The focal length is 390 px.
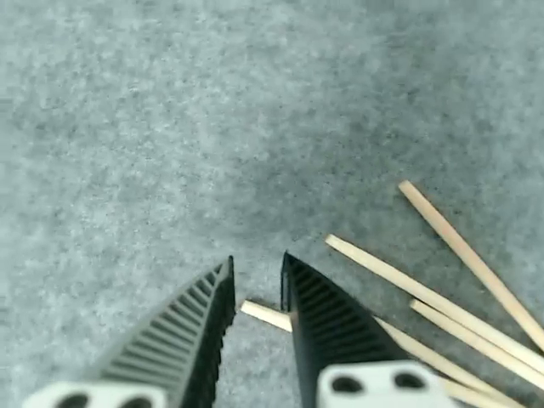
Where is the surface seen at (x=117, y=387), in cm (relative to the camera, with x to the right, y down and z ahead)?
(-2.8, 3.6, 7.4)

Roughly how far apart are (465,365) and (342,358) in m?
0.095

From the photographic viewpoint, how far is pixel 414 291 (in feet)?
0.472

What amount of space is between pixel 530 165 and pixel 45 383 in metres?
0.202

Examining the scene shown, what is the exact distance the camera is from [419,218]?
0.475 ft

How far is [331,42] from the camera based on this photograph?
0.463 feet

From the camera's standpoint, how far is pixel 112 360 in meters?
0.083

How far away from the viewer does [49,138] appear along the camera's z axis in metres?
0.142

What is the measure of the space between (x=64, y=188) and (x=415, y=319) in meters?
0.140

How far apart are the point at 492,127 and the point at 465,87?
0.018 meters

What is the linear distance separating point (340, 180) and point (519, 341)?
9.1cm

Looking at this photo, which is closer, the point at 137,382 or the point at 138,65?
the point at 137,382

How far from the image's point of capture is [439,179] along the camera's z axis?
0.144 m

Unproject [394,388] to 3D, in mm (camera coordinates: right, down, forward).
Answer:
(24, 34, 71)

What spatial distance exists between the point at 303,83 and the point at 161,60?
52 millimetres

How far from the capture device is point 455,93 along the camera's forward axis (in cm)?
14.2

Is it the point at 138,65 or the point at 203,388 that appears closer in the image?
the point at 203,388

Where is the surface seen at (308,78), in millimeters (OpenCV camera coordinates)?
(17, -44, 142)

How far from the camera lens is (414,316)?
0.146 m

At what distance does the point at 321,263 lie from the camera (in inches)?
5.73
